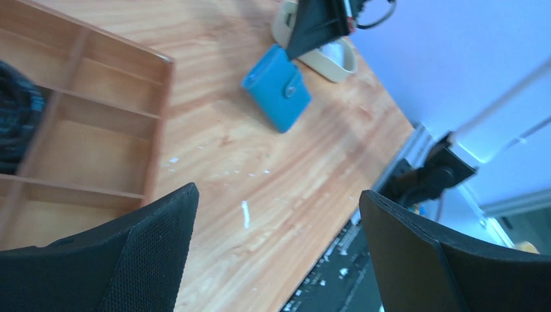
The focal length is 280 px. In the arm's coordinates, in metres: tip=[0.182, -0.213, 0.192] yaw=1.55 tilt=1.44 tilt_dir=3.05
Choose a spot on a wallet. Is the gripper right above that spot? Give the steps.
Wallet: pixel (272, 82)
Going straight down, the gripper lands at: (181, 256)
Error right in the picture ≈ 0.053 m
Error up in the picture ≈ 0.211 m
Picture right, in the arm's axes = (cos(yaw), sin(yaw)) = (cos(1.55), sin(1.55)) = (0.021, 1.000)
Picture up, in the arm's axes = (-sin(yaw), cos(yaw)) = (-1.000, 0.021)
Move = error right · picture right + error up · picture up = 0.053 · (0.021, 1.000) + 0.211 · (-1.000, 0.021) = (-0.210, 0.057) m
Goal = tip + move = (0.182, -0.213) + (-0.210, 0.057) = (-0.028, -0.156) m
Distance to move = √((-0.210)² + 0.057²) = 0.218 m
Lined up (within 0.02 m)? 0.218 ≥ 0.02, so no
